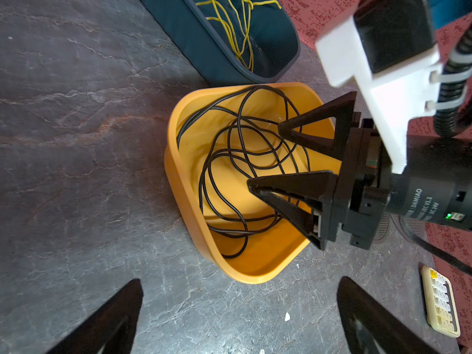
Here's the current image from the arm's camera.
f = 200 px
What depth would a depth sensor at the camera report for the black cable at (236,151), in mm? 252
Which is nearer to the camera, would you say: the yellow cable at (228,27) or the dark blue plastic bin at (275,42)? yellow cable
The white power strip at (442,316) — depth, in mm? 453
